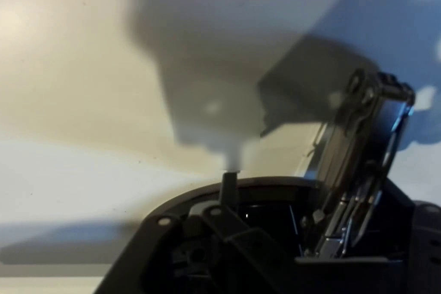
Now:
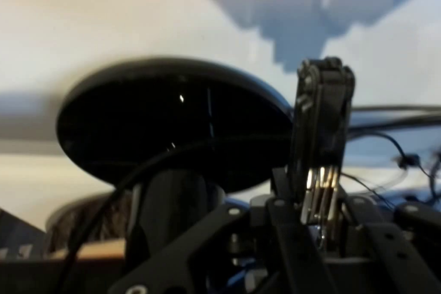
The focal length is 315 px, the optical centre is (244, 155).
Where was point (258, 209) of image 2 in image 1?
on the gripper
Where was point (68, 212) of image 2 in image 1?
out of view
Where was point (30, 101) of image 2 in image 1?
[105, 230]
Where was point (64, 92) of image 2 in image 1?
[143, 219]
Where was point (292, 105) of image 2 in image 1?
hidden
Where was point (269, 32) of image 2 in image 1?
hidden
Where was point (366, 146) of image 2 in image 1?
out of view
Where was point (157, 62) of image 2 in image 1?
[251, 187]
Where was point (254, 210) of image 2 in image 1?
on the gripper
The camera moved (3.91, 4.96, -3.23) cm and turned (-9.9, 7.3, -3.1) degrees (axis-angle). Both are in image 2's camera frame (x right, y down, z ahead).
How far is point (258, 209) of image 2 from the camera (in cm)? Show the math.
In image 1: it moves with the camera, so can't triangulate
Estimated depth: about 13.0 cm
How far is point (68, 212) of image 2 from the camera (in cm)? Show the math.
In image 1: out of view, so can't triangulate
Estimated depth: about 38.4 cm
